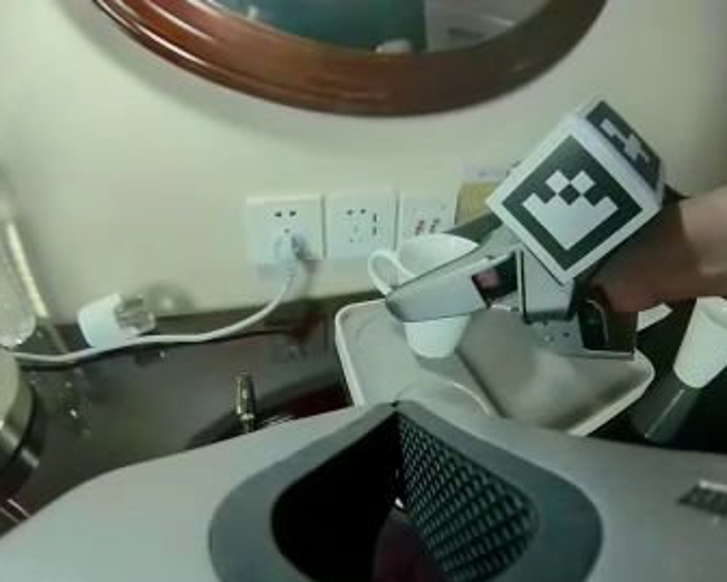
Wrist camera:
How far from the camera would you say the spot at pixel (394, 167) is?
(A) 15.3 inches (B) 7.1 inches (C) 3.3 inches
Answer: (A)
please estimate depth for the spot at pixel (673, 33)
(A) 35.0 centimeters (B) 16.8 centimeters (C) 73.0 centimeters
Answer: (A)
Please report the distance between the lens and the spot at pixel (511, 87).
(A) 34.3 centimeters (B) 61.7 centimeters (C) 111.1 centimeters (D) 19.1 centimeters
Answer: (A)
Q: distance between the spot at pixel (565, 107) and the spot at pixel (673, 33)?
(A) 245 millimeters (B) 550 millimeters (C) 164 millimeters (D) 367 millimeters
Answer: (D)
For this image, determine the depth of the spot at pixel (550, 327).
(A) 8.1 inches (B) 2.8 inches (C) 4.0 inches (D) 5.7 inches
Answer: (A)
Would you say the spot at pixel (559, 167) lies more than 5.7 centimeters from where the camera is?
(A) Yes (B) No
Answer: (A)
